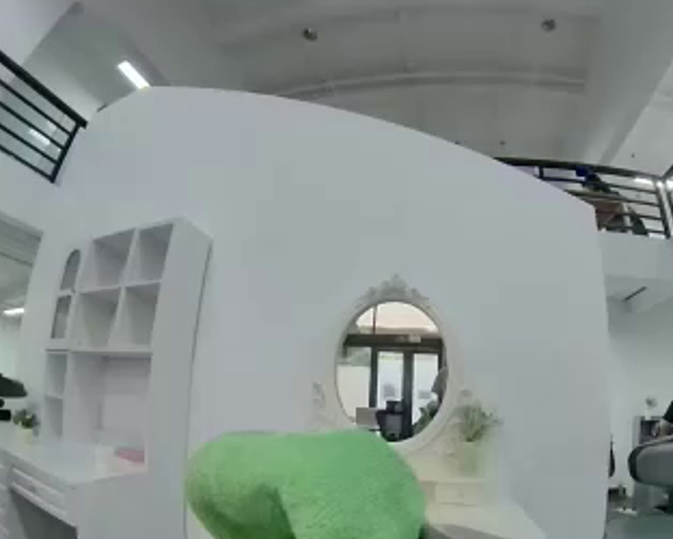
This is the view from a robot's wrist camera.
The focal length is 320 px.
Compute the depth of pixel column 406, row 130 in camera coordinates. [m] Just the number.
1.81
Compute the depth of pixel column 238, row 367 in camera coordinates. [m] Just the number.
1.50
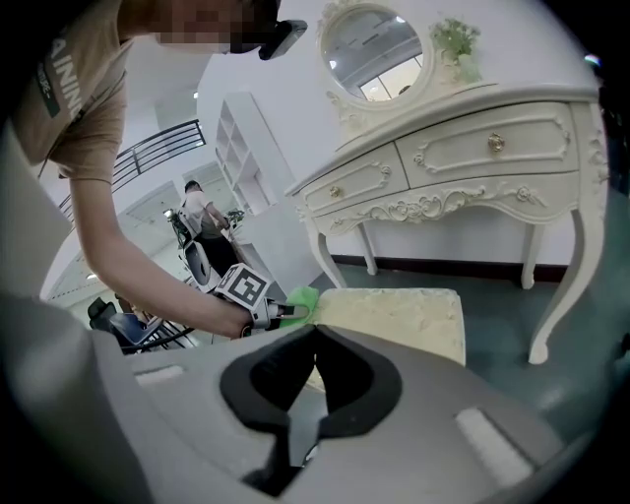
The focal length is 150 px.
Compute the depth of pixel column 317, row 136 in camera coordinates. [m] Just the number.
0.84
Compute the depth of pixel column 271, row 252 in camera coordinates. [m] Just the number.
1.17
